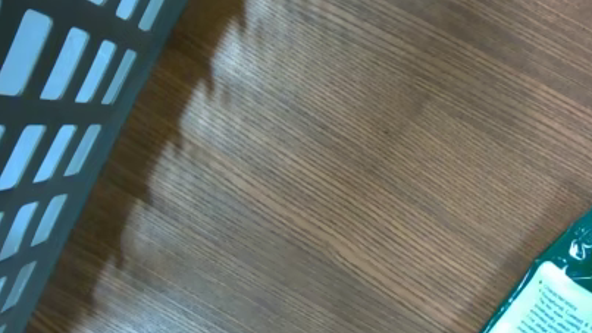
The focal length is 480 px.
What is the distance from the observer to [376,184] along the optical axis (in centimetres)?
25.4

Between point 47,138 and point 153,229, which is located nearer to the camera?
point 47,138

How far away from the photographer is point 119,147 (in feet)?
0.911

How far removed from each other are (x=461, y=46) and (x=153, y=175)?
0.181 m

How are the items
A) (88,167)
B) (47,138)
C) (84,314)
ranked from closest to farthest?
(47,138) < (88,167) < (84,314)

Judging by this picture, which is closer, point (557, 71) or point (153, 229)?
point (557, 71)

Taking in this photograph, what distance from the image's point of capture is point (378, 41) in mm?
253

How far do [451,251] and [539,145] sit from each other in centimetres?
7.2

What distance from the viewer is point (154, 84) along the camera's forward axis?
27.4 centimetres

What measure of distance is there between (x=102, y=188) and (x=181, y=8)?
0.360ft

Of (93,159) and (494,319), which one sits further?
(93,159)

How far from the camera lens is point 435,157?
0.816ft

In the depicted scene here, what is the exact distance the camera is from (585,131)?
9.29 inches

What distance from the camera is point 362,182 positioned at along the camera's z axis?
0.256 meters

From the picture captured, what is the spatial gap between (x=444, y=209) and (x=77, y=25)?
7.32 inches

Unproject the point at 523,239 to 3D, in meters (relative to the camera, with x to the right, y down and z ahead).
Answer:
(0.121, 0.039, 0.242)

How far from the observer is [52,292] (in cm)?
28.7

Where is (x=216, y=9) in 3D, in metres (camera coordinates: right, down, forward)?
(-0.042, -0.084, 0.267)

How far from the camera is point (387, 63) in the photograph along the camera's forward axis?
25.2 centimetres

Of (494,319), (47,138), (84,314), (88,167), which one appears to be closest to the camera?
(47,138)

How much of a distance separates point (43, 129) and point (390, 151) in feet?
0.523

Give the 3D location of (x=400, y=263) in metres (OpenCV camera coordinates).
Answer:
(0.057, 0.053, 0.253)

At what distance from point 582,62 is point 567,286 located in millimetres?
115
